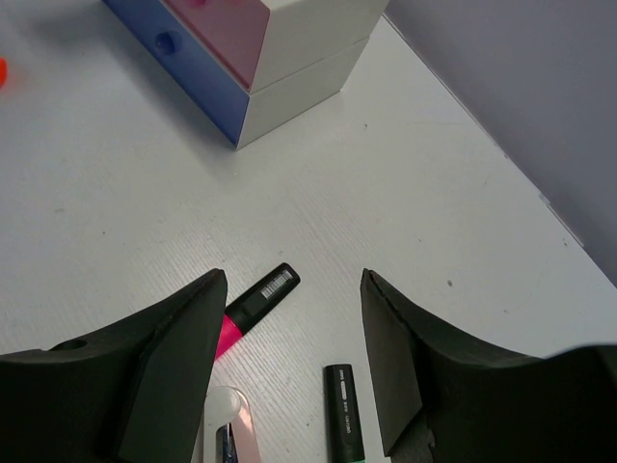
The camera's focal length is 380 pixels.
Q: Looking at this photo, what's the depth of the green highlighter at pixel (342, 400)?
A: 0.307 m.
Q: Which object has the greater depth, pixel (352, 295) or pixel (516, 72)?
A: Pixel (516, 72).
Q: Looking at this photo, would you say pixel (578, 327) is nearer to the camera than pixel (300, 339)?
A: No.
Q: How far off is the green highlighter at pixel (342, 400) from pixel (578, 327)?
A: 0.321 m.
Q: Need to know the nearer one: pixel (248, 397) or pixel (236, 215).
A: Pixel (248, 397).
Q: How far is pixel (236, 215) from pixel (41, 177)?
A: 0.165 m.
Q: Pixel (41, 177) is how far from the camera?
A: 0.314 m.
